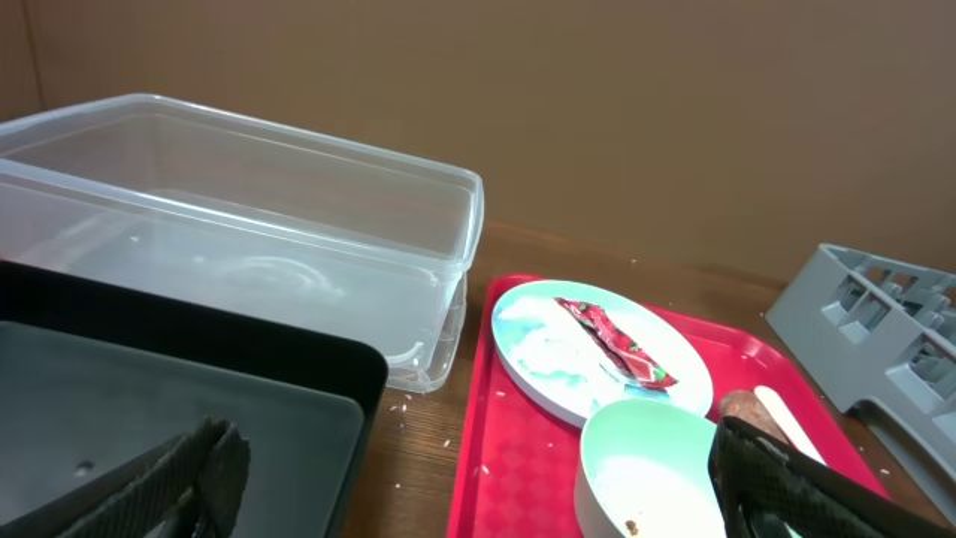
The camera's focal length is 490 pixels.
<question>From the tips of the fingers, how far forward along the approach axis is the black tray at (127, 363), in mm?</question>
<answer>172 millimeters</answer>
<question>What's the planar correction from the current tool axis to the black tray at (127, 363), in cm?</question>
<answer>left 21.9 centimeters, then down 11.2 centimeters</answer>
